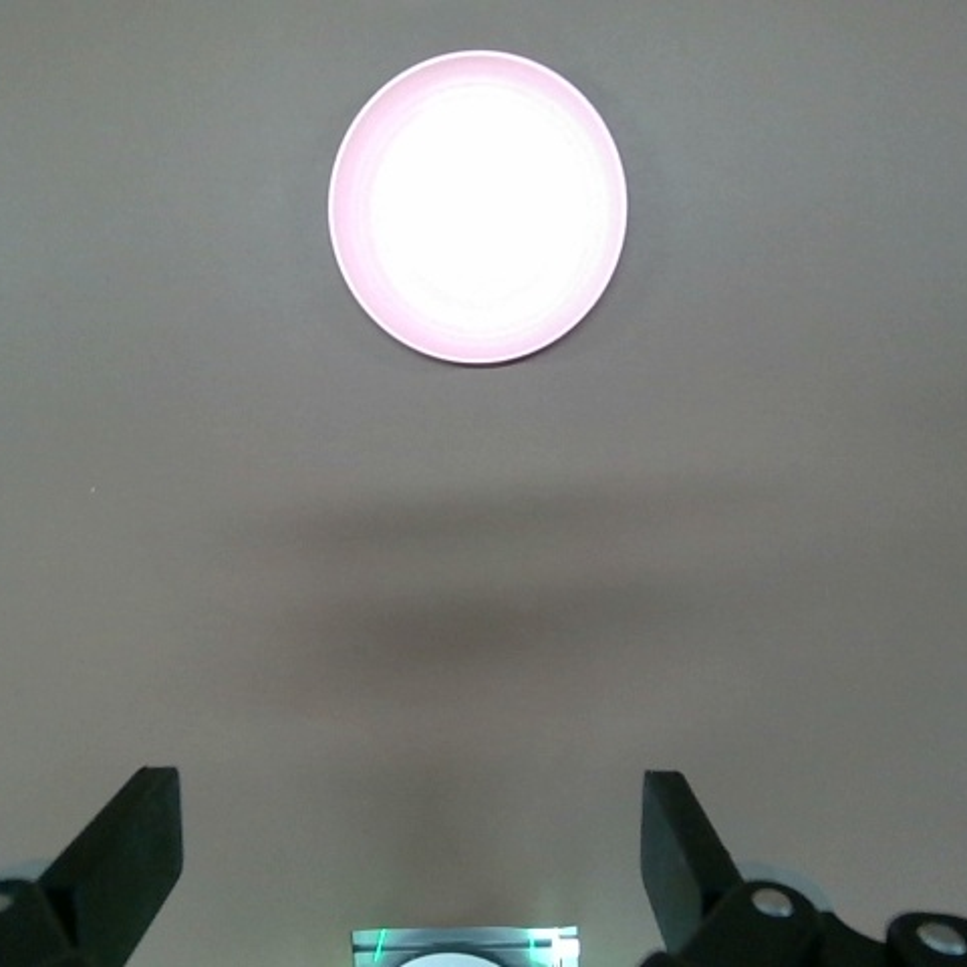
the pink plate seen at (478, 200) z-depth (inches):
20.8
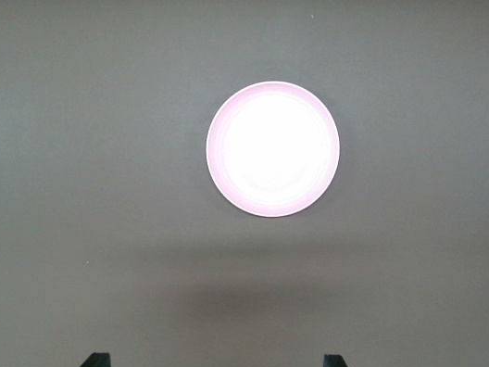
the pink plate seen at (273, 136) z-depth (inches):
21.4
